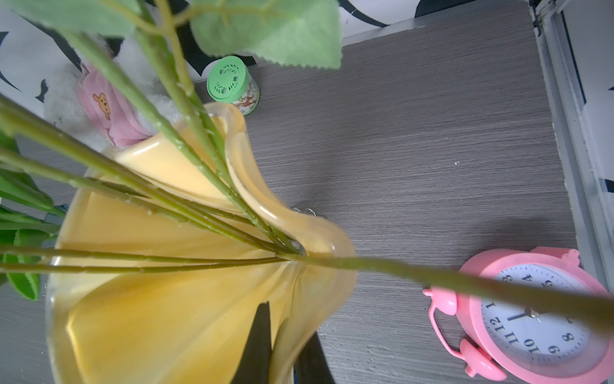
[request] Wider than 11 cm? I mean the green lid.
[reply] no
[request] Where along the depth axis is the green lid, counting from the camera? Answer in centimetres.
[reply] 33
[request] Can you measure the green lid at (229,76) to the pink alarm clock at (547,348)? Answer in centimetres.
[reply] 45
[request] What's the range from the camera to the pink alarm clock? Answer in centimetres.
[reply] 19
